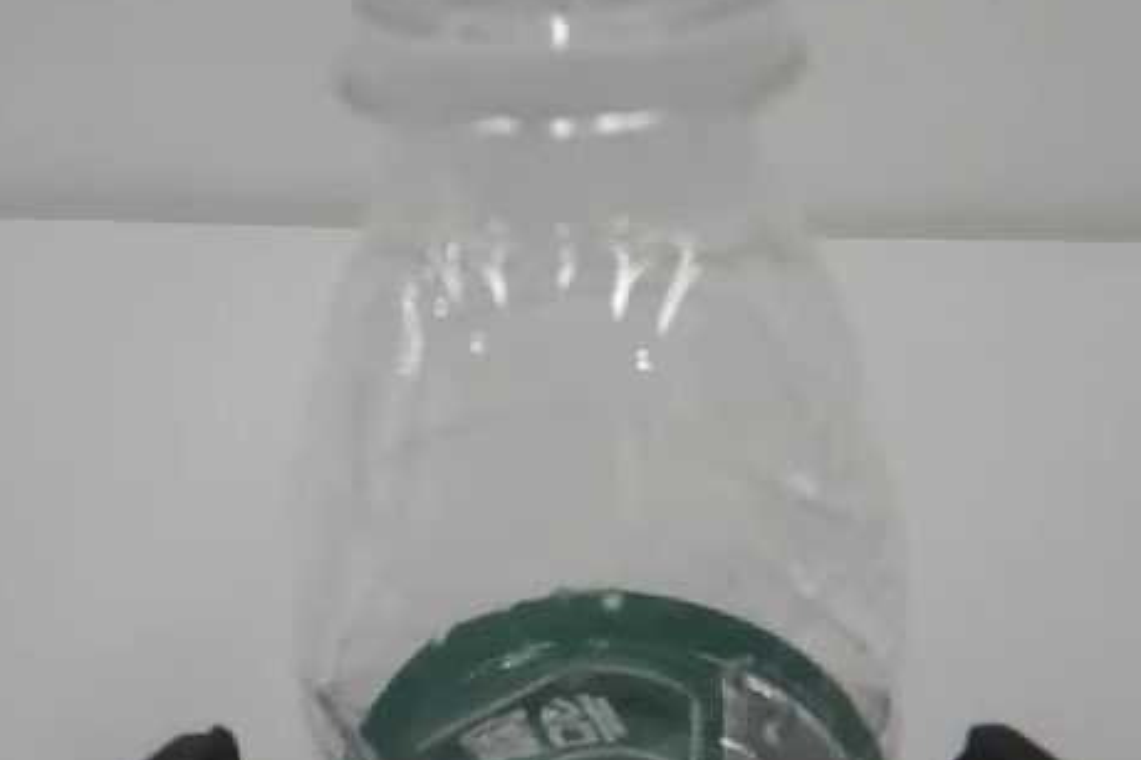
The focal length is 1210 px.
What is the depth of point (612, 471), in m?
0.313
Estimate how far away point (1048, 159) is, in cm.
42.2
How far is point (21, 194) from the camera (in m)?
0.474
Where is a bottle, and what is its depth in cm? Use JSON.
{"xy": [565, 429], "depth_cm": 33.0}
